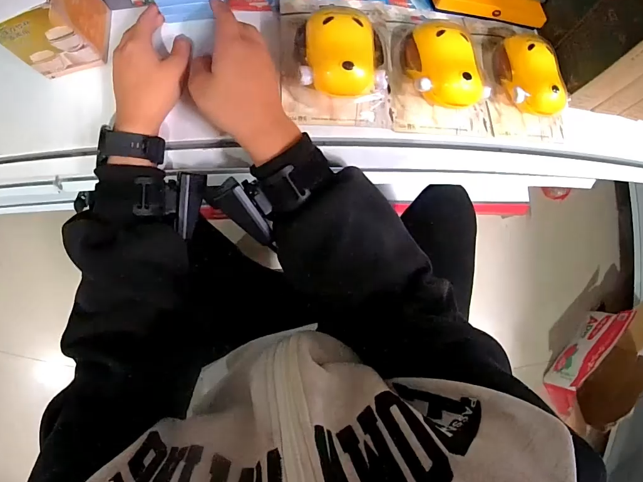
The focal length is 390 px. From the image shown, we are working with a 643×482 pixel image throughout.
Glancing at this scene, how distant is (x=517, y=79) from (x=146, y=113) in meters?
0.385

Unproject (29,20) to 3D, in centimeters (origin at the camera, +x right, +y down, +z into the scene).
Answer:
(-25.6, -20.8, 23.5)

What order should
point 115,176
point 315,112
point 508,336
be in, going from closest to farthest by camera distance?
point 115,176 → point 315,112 → point 508,336

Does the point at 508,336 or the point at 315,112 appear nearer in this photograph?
the point at 315,112

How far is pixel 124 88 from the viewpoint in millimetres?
306

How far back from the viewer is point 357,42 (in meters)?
0.319

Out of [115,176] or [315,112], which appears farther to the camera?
[315,112]

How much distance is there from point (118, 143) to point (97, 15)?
178mm

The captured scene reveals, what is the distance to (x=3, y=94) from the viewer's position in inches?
13.12

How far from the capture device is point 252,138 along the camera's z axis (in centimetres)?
32.0

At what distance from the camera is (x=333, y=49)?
1.050 feet

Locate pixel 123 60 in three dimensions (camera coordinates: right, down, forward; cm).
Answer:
(-18.1, -17.5, 30.2)

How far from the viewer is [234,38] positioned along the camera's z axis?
30.8 cm

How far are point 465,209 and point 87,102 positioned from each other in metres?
0.659

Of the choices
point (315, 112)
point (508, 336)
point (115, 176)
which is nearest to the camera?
point (115, 176)

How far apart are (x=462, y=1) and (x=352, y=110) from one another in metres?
0.206

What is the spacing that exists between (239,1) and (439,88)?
0.241 metres

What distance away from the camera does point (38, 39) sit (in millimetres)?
266

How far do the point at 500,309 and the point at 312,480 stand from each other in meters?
1.060

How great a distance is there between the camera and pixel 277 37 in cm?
37.4

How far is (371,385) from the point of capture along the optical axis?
0.916ft

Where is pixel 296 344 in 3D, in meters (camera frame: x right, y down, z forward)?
(-0.018, 0.082, 0.299)
